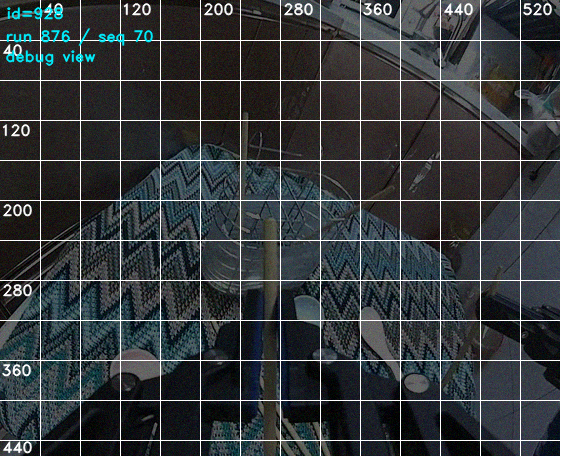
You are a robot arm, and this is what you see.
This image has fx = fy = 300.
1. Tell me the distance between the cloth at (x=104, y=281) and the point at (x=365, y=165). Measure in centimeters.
108.5
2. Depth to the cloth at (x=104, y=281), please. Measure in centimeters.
28.9
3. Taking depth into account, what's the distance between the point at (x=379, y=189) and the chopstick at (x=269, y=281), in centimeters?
116.9
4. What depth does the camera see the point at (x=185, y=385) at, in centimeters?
6.8
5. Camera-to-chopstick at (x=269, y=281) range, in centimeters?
12.4
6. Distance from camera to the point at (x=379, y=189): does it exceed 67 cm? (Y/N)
Y.
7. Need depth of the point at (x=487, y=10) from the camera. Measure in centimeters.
92.6
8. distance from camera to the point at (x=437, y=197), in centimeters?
110.2
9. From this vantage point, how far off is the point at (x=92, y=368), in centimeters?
22.0
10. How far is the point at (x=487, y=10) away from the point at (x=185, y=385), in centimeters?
177.5
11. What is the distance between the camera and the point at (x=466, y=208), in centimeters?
106.3
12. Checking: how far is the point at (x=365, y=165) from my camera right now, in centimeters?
117.4
